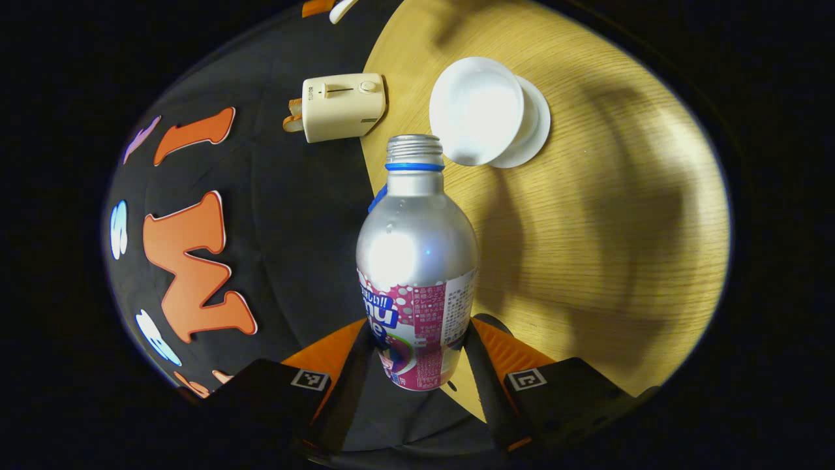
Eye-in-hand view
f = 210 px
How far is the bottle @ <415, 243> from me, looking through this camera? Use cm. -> About 8.2 centimeters.
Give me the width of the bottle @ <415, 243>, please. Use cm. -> About 5.6 centimeters.
